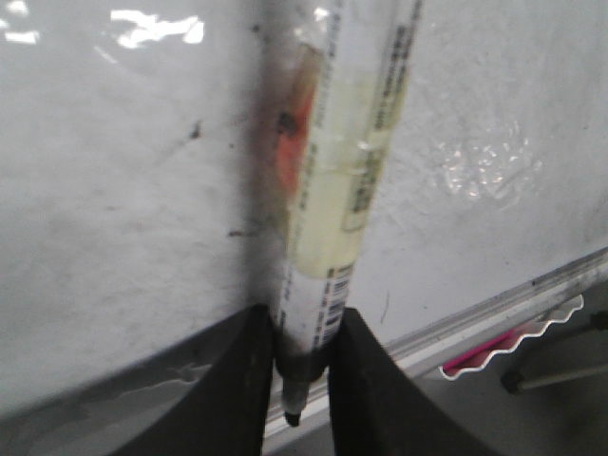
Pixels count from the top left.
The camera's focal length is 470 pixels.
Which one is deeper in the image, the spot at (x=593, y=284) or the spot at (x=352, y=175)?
spot at (x=593, y=284)
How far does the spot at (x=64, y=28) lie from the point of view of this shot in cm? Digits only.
7.3
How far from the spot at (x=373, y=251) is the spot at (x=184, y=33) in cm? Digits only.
8.2
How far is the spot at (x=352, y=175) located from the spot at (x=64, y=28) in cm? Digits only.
5.1
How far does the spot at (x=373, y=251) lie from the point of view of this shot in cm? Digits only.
14.0
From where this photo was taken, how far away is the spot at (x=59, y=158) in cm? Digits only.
8.0
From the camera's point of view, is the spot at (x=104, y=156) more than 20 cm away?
No
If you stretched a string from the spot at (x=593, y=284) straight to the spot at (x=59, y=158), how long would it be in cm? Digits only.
25.4
